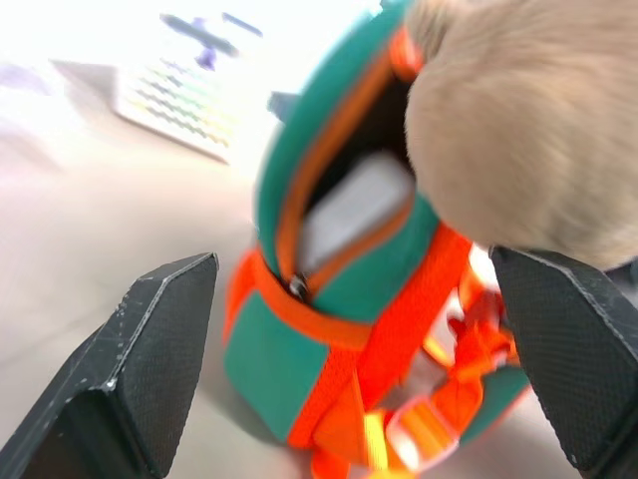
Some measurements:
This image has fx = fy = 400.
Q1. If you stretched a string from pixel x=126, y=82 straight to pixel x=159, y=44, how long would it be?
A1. 7.3 cm

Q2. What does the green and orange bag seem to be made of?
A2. Fabric

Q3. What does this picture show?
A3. Two dark gripper fingers are in front of a small green bag with orange trim and an open zipper, with a fuzzy tan object at the upper right and a blurry white object with rows of colored marks in the background.

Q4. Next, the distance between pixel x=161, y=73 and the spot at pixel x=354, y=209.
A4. 40.3 cm

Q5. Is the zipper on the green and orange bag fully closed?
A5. No, it's open.

